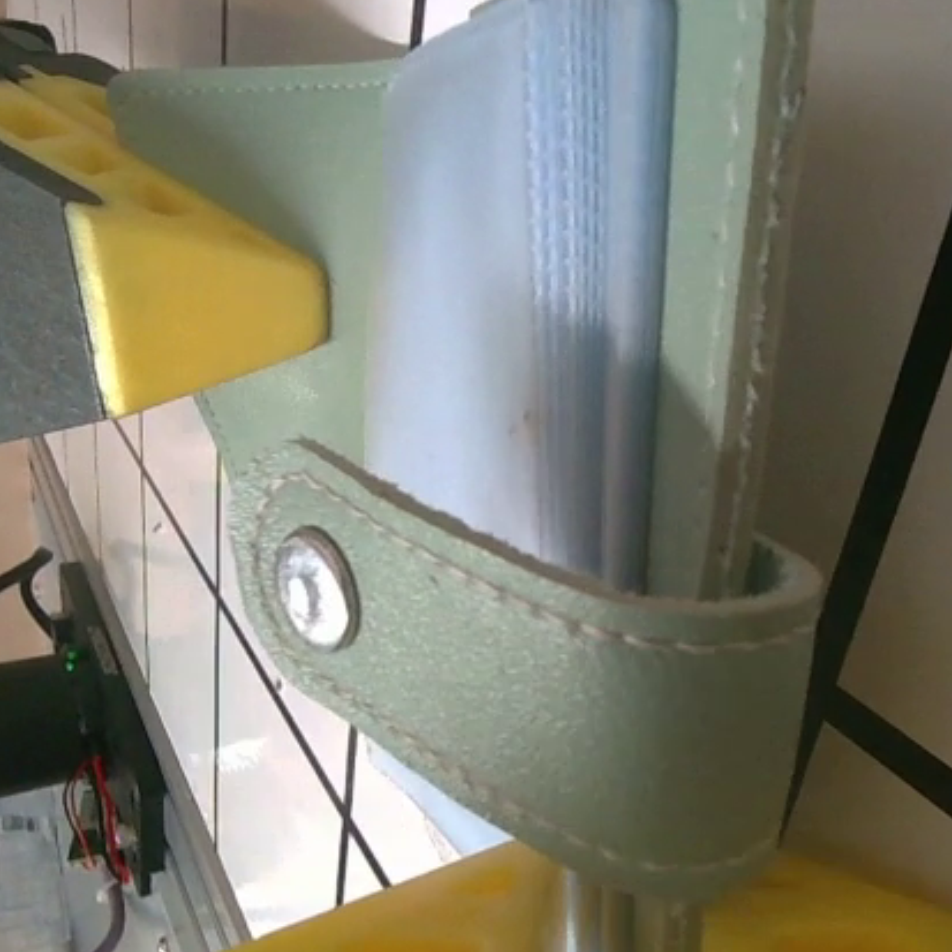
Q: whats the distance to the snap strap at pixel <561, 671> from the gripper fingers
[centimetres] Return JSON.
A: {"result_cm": 4.5}
